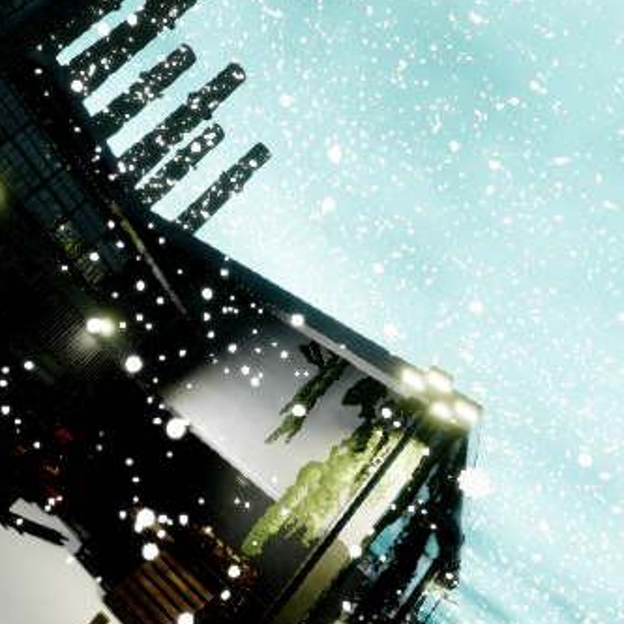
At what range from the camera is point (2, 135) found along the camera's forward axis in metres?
13.8

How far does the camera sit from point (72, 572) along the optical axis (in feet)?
48.1

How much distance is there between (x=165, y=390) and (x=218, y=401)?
7.11ft

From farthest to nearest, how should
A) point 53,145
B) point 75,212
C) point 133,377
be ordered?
point 133,377 > point 75,212 > point 53,145

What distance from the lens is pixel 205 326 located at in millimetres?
23046

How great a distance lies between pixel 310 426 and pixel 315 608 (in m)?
5.64

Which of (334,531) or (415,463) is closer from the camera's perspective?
(334,531)

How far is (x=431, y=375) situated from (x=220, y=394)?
8230 mm

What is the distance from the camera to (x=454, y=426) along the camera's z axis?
61.9 ft

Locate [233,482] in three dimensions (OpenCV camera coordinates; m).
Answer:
(-3.17, 6.86, 23.55)

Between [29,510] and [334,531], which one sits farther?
[29,510]

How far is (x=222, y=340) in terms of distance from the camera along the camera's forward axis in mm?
22548

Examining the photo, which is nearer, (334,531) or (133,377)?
(334,531)

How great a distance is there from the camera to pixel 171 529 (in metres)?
22.9

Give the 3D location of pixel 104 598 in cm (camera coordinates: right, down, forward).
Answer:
(-516, 712, 1439)

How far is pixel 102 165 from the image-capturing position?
40.8 meters

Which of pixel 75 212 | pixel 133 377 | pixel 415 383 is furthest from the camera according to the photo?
pixel 133 377

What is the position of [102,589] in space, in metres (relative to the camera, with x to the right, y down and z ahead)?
(-5.58, 7.39, 15.43)

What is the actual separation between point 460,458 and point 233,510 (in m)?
8.87

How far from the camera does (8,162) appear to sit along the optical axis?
14152 millimetres

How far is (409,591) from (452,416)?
19.5 m

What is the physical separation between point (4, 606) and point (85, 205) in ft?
33.7

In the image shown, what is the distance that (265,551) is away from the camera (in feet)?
71.6
